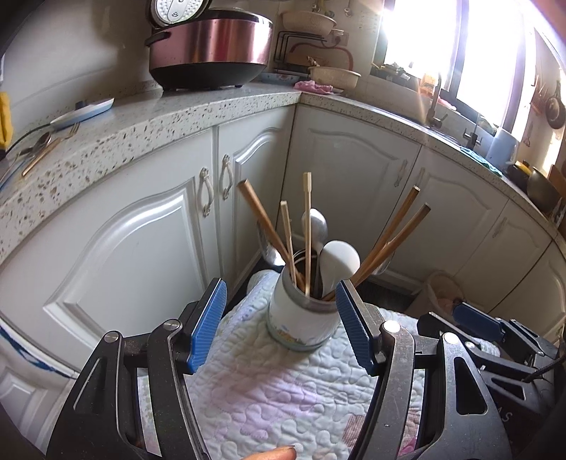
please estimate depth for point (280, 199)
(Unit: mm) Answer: 948
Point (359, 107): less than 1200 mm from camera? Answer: yep
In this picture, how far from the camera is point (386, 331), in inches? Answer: 2.8
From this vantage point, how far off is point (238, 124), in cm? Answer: 41.0
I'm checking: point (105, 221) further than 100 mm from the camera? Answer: yep
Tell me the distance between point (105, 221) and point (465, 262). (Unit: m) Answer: 1.179
